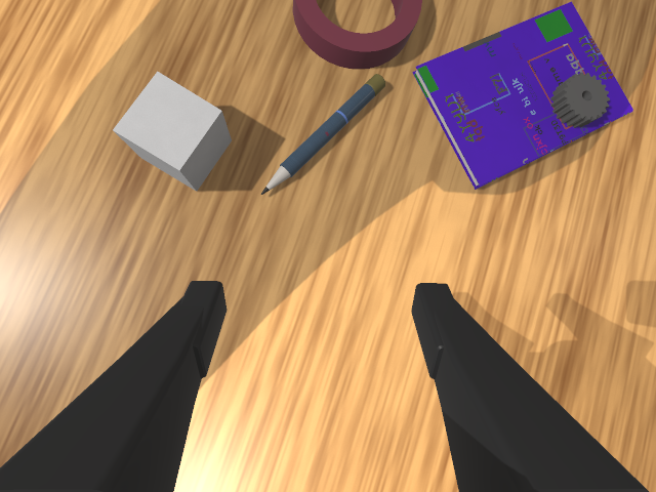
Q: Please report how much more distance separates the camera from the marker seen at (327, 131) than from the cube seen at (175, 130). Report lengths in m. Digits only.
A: 0.052
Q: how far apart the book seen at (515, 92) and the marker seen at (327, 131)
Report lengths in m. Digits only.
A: 0.175
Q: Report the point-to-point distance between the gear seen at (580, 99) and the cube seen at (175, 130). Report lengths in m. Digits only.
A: 0.330
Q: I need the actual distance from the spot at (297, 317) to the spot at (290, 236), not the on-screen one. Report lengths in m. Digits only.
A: 0.065
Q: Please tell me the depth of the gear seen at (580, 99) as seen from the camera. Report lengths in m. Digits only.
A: 0.323
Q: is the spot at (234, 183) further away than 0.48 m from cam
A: no
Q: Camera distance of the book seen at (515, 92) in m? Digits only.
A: 0.335
